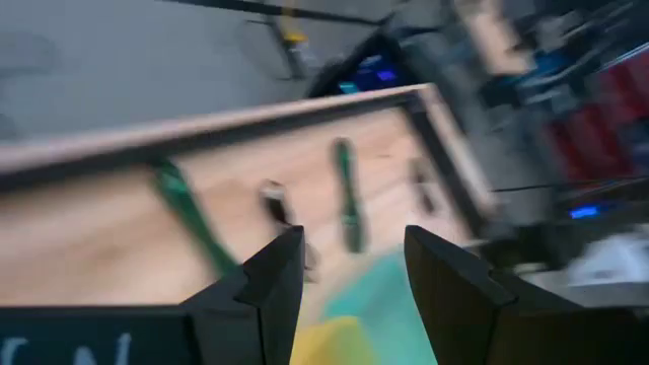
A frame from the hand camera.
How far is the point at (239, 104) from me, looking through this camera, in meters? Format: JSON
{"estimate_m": 1.519}
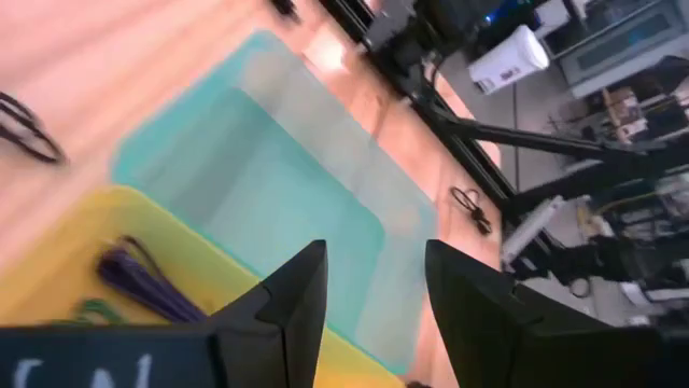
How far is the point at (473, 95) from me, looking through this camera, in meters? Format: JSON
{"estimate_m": 3.208}
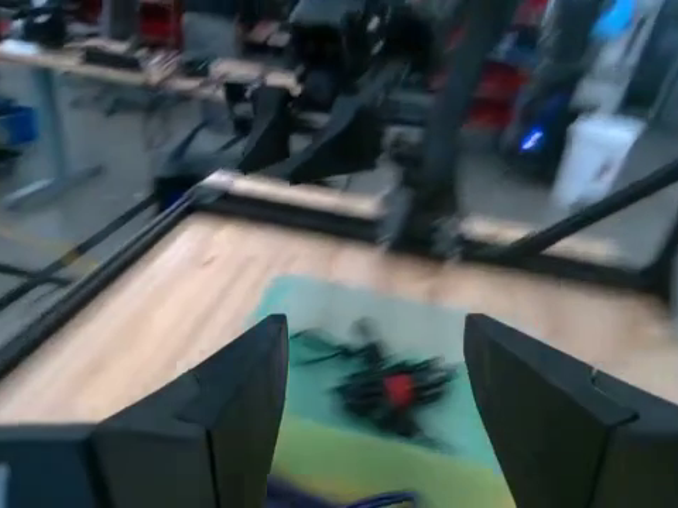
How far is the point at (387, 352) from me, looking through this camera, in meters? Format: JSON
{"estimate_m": 0.504}
